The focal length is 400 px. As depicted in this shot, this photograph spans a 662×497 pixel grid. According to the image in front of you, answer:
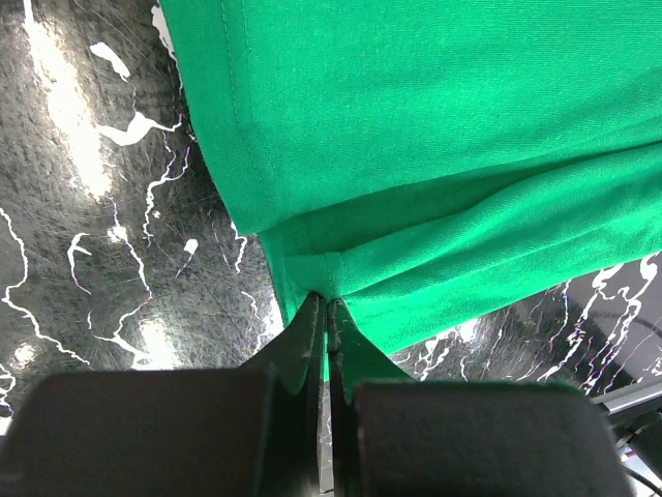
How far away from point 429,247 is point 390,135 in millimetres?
54

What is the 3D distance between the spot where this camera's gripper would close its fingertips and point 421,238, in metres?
0.057

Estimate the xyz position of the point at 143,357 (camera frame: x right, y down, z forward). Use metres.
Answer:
(-0.086, 0.048, 0.182)

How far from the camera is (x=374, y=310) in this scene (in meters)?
0.202

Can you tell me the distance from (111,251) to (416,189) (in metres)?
0.125

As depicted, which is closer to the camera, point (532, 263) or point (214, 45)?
point (214, 45)

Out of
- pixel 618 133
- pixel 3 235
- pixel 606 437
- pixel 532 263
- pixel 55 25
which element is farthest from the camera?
pixel 532 263

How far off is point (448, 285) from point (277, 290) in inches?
3.68

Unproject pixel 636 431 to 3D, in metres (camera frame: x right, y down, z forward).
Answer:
(0.349, 0.205, 0.458)

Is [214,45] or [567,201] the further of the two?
[567,201]

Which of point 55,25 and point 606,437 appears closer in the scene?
point 606,437

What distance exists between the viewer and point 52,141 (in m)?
0.121

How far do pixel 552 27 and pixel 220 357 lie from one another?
20.1 centimetres

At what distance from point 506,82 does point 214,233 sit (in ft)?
0.427

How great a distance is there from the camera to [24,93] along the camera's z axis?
0.369ft

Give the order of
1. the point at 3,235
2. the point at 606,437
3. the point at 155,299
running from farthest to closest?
1. the point at 155,299
2. the point at 3,235
3. the point at 606,437

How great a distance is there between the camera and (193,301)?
173 millimetres

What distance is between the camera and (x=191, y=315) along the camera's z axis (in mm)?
177

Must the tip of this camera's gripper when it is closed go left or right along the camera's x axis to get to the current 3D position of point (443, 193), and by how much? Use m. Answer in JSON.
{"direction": "right", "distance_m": 0.052}

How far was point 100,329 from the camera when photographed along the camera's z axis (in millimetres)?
166

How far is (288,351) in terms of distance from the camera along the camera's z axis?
0.298 ft

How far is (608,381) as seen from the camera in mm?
387

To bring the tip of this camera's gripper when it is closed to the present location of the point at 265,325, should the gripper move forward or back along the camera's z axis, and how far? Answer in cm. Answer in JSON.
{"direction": "forward", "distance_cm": 4.6}

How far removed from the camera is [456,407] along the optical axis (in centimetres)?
3.3

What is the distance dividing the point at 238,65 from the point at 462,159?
3.97 inches

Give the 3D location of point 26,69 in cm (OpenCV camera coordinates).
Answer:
(-8.4, -5.0, 11.0)

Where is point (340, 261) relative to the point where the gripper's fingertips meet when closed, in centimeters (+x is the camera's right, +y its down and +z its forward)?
(0.5, -1.5, 2.4)
